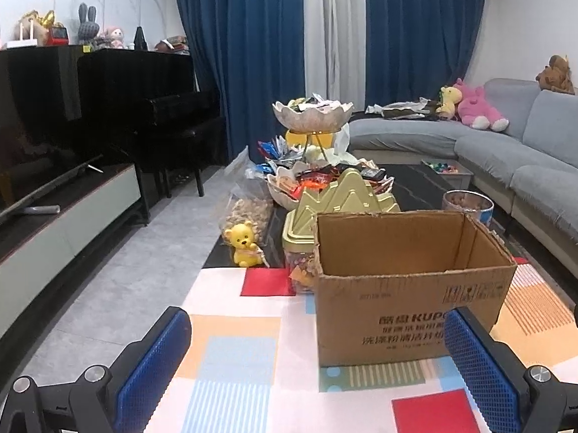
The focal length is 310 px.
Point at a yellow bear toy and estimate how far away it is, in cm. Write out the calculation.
Location: (239, 236)
Edges: (236, 225), (250, 266)
Size in the image = sqrt((250 - 236)**2 + (266 - 225)**2) = 43 px
Physical size ~ 8.4 cm
Depth = focal length * physical size / size in the image = 310 * 8.4 / 43 = 60.6 cm
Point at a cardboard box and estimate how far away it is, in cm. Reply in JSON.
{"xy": [380, 313], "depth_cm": 31.6}
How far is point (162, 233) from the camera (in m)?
1.59
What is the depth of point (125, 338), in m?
0.87
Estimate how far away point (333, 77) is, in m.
2.49
